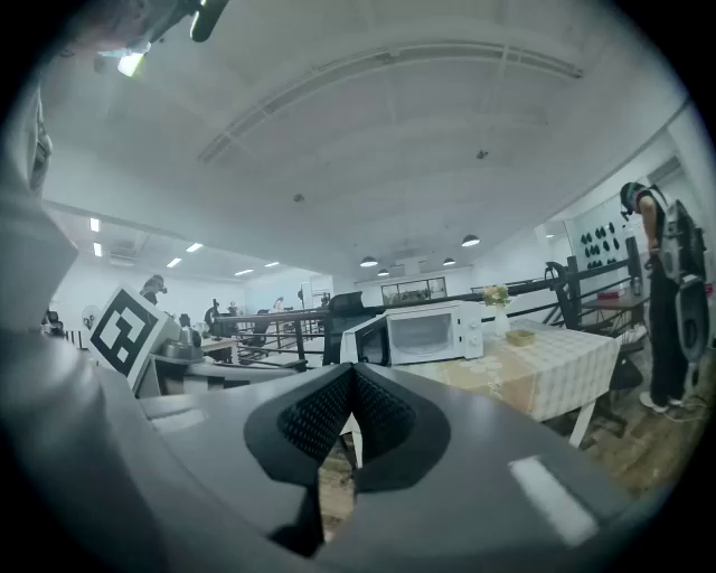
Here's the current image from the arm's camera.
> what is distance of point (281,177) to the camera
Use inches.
93.0 in
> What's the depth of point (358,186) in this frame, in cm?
281.7 cm
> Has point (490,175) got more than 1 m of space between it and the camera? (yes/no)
yes
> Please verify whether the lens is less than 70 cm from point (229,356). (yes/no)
no
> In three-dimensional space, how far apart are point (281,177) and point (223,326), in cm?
250.9 cm
